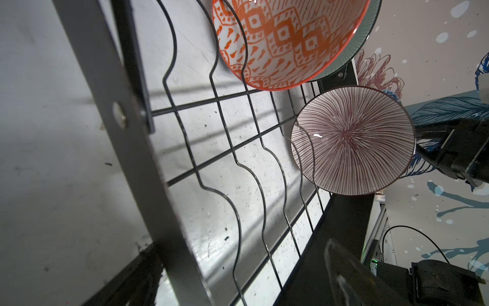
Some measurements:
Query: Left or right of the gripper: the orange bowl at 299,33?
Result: right
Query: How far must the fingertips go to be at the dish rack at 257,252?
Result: roughly 0.083 m
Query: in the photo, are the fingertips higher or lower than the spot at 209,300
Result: higher
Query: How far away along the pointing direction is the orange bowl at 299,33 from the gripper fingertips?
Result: roughly 0.123 m
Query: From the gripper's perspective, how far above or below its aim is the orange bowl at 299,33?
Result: up by 0.106 m
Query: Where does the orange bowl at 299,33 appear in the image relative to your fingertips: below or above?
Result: above
